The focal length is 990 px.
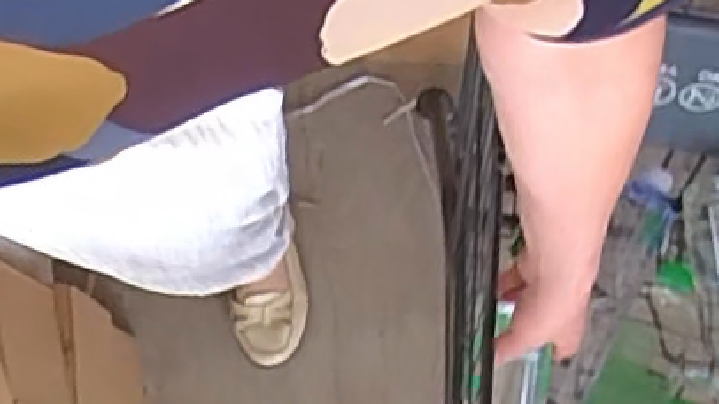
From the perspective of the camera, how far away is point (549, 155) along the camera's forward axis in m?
0.520

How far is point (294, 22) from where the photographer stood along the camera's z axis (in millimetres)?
366

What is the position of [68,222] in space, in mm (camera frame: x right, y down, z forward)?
(-183, 13, 629)

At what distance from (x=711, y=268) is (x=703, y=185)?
73 millimetres

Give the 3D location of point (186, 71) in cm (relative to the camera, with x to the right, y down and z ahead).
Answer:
(-6.7, -5.1, 38.7)

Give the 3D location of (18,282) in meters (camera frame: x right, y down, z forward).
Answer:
(-0.309, 0.073, 0.910)

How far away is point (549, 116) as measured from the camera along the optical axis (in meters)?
0.495

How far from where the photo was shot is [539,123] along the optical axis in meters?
0.501

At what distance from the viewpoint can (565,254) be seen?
0.633 meters

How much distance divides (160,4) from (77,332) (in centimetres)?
76.8

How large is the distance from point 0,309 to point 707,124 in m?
0.620

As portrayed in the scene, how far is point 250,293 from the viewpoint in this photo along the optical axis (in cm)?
129.5

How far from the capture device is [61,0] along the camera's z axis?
1.050ft

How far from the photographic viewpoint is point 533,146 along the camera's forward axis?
51.7 centimetres

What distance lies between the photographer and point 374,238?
135.7 cm

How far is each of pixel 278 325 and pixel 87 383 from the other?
1.069 feet
